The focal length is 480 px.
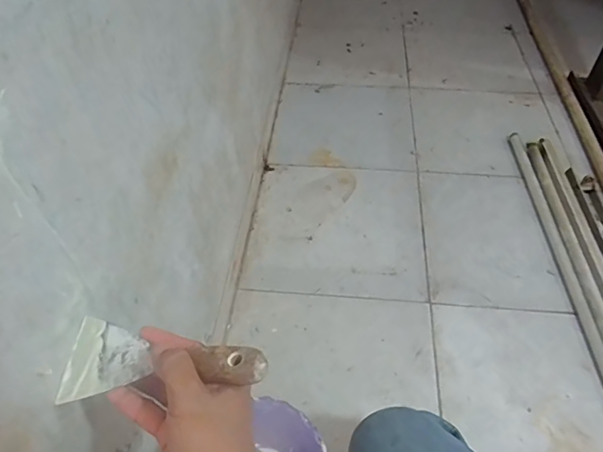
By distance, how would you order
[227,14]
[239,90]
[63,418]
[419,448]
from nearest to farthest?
[63,418], [419,448], [227,14], [239,90]

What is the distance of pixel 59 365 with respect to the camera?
1.278ft

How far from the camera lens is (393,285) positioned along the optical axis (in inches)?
39.52

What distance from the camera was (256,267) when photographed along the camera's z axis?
1.039 metres

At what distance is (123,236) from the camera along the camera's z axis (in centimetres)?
48.8

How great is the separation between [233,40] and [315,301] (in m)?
0.528

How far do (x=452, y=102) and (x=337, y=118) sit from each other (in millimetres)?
361

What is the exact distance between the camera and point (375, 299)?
98.7 centimetres

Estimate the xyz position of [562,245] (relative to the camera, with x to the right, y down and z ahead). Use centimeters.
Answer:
(56.1, 4.2, 102.8)

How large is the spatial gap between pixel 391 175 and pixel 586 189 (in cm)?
45.4

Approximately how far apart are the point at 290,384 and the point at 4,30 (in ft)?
2.379

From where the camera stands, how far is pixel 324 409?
83.8 centimetres

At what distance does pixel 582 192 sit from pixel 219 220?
0.858 metres

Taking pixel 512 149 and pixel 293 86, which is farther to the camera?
pixel 293 86

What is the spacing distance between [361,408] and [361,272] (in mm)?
293

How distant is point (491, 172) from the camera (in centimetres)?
123.3

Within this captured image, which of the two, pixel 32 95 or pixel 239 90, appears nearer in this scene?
pixel 32 95

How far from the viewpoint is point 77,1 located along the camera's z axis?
379 millimetres

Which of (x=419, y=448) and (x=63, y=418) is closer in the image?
(x=63, y=418)

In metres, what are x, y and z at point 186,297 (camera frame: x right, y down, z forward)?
(-0.166, 0.103, 0.688)

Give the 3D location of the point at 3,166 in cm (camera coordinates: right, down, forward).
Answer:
(-19.1, -3.8, 30.7)

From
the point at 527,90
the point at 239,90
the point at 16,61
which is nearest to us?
the point at 16,61

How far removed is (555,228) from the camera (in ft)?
3.480
